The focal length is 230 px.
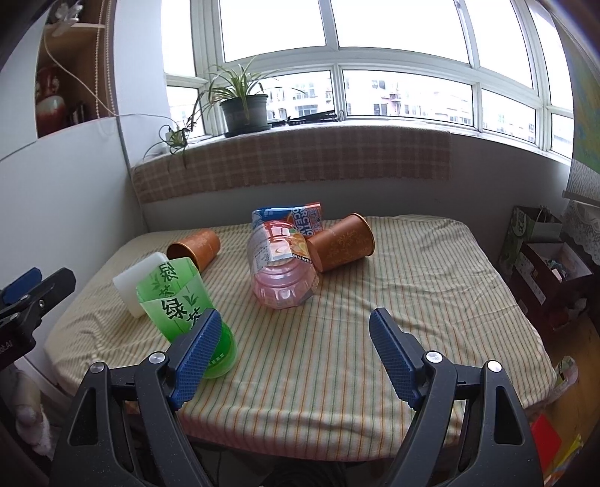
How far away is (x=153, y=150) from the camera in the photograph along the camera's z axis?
25.84 inches

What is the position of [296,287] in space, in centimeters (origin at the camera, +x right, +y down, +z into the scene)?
(0.1, 4.6, 27.5)

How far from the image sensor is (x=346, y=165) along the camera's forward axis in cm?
50.6

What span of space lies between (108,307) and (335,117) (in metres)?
0.894

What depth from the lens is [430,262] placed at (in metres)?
0.313

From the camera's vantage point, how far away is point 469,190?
47.4cm

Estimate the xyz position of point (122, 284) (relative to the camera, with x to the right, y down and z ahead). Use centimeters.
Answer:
(-24.2, 4.9, 25.4)

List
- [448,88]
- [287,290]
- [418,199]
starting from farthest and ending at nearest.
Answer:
[448,88] → [418,199] → [287,290]

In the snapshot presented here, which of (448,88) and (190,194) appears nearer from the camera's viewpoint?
(190,194)

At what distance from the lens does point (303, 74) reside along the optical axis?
3.233 feet

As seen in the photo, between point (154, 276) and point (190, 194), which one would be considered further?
point (190, 194)

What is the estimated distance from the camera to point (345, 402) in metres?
0.170

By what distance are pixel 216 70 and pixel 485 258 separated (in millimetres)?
1421

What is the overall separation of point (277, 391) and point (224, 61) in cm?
143.8

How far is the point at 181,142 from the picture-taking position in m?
0.501

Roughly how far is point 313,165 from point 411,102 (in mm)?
984

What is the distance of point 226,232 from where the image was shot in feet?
1.601

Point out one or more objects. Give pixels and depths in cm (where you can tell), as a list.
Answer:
- green cup (180,304): 15.2 cm
- pink cup (279,270): 26.4 cm
- white cup (135,283)
- blue printed cup (289,217)
- copper cup (195,245): 33.7 cm
